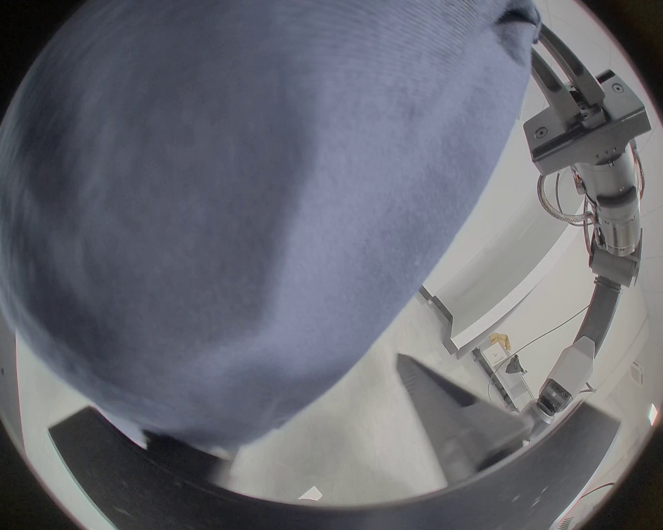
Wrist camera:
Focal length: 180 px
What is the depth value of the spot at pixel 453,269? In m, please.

1.96 meters

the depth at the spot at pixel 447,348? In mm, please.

1404 millimeters

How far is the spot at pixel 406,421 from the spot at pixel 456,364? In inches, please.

44 inches

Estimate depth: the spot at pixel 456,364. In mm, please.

1296 millimeters

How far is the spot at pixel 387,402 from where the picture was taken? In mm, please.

621 millimeters

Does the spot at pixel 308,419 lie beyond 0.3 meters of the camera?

Yes

